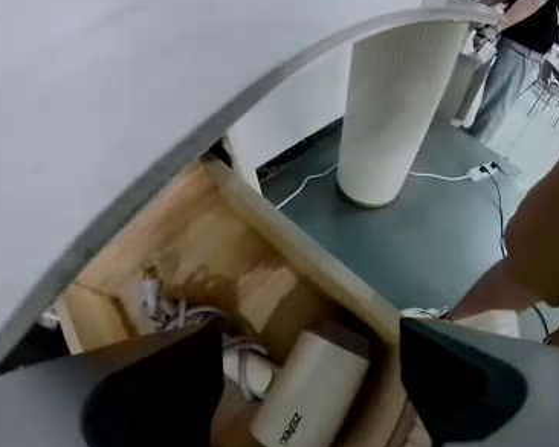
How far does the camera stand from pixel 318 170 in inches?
36.66

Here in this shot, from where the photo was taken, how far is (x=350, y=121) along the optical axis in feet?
1.918

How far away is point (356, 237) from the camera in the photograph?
76.5cm

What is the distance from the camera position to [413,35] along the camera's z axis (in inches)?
12.47

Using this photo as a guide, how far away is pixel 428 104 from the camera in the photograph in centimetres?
44.1

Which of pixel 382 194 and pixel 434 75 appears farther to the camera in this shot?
pixel 382 194

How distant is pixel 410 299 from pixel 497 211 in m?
0.596

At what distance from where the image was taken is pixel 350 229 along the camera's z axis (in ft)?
2.564

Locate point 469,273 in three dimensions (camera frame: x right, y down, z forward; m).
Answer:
(0.661, 0.190, 0.636)

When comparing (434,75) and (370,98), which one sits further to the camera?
(370,98)

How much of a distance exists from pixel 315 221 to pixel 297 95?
18.31 inches

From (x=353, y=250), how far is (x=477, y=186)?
0.674 m

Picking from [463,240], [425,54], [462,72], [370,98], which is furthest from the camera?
[462,72]

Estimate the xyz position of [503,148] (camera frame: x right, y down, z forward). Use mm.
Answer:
(1917, -646, 1364)

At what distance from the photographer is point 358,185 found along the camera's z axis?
73.4 cm

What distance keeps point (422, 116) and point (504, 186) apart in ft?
2.484

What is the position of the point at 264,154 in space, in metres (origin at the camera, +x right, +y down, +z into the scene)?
(-0.061, -0.269, 0.883)

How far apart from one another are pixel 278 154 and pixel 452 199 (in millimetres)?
776

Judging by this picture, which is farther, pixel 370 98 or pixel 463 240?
pixel 463 240

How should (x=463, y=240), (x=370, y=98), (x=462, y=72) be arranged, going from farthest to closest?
1. (x=462, y=72)
2. (x=463, y=240)
3. (x=370, y=98)

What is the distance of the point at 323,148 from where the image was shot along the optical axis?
0.992 m

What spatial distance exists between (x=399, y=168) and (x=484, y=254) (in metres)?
0.496

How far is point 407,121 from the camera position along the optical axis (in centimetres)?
48.5
